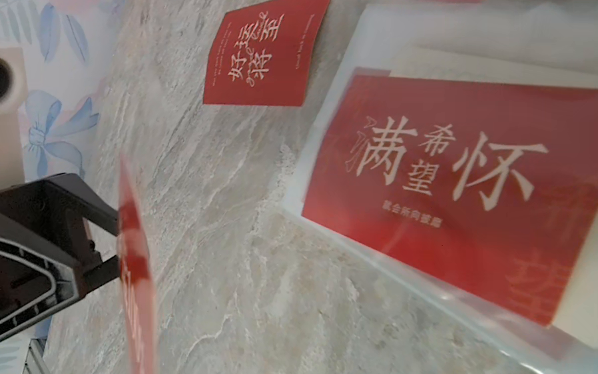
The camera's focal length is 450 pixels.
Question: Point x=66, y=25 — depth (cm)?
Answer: 68.9 cm.

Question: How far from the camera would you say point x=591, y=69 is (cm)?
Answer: 24.0 cm.

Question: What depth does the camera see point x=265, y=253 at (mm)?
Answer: 373 mm.

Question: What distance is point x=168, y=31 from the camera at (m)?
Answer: 0.567 m.

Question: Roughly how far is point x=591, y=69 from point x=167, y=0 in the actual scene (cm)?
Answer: 49.0 cm.

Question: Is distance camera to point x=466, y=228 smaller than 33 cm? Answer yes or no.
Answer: Yes.

